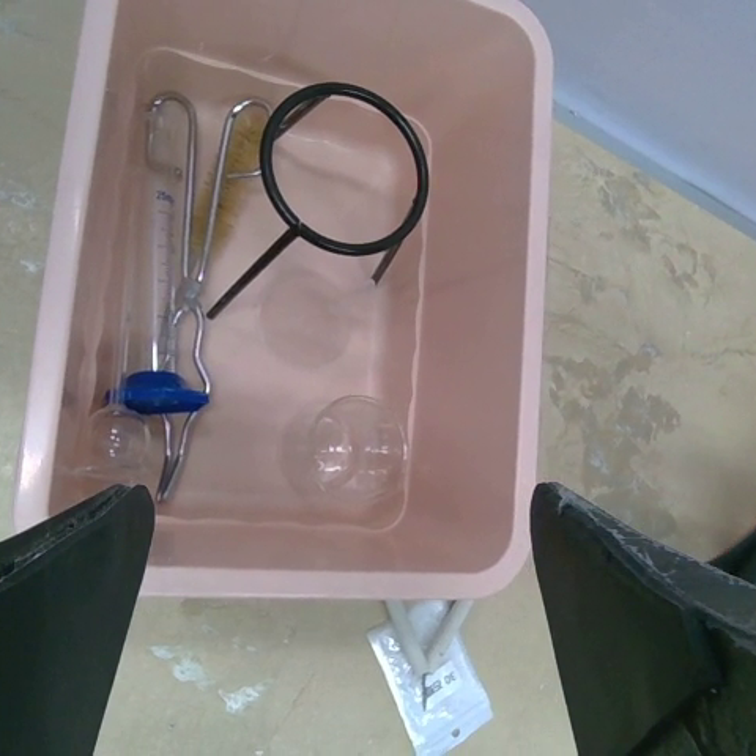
Checking: how far is the pink bin at (421, 342) from my camera right now (mm)? No need to be exact.
420
What's the fingertip-to-target distance if the target is the white packet at (444, 712) (mm)? No need to be exact.
350
What's the horizontal offset of the pink bin at (421, 342) from the tool tip in this view (mm)? No need to be exact. Count right as positive.
37
